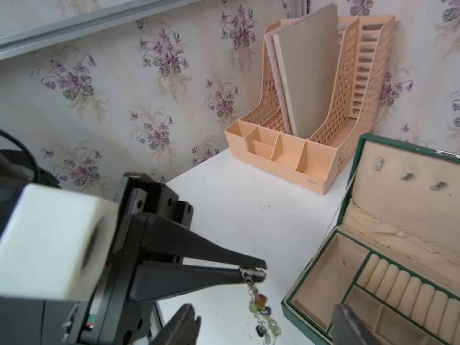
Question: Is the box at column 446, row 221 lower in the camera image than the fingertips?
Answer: No.

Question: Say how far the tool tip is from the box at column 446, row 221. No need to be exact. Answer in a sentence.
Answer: From the fingertips, the distance to the box at column 446, row 221 comes to 14 in.

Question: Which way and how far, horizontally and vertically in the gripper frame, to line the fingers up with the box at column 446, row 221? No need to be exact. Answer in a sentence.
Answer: Aligning the claw with the box at column 446, row 221 in the tool frame takes 11 in right and 4 in down.

